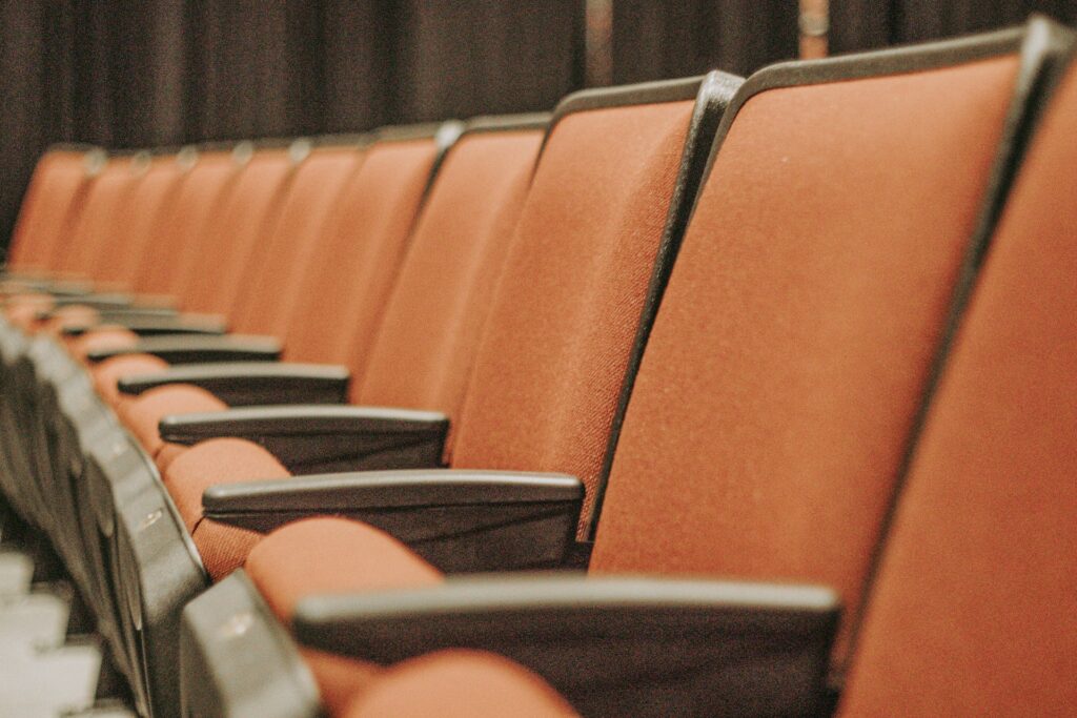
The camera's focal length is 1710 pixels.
Seen from the camera, which is farther off, the armrest support bracket at (425, 511) or the auditorium seat at (512, 318)? the auditorium seat
How wide does the hand have to open to take the armrest support bracket at (425, 511)? 7 centimetres
dist the armrest support bracket at (425, 511) to the auditorium seat at (512, 318)? 29 centimetres
